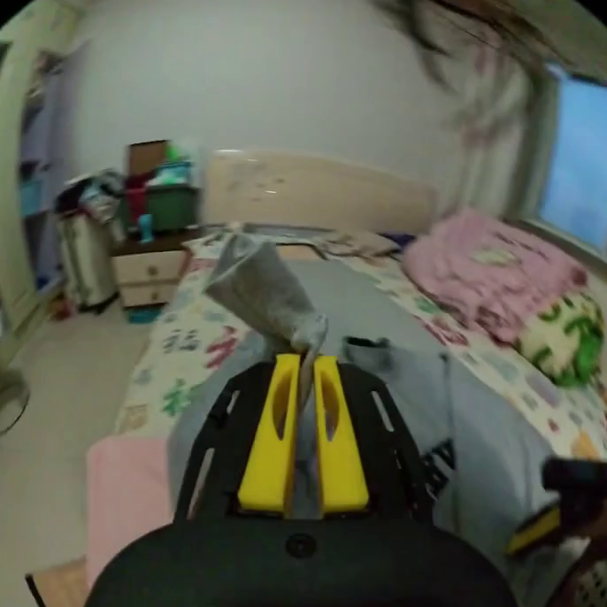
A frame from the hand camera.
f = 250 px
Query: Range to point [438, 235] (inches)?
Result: 64.7 in
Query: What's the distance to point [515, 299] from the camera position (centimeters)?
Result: 105.0 cm
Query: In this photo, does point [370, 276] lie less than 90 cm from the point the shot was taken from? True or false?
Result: false
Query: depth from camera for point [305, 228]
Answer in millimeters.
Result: 2568 mm
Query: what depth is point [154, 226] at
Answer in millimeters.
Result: 1850 mm
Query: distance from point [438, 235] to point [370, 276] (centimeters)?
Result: 64.2 cm
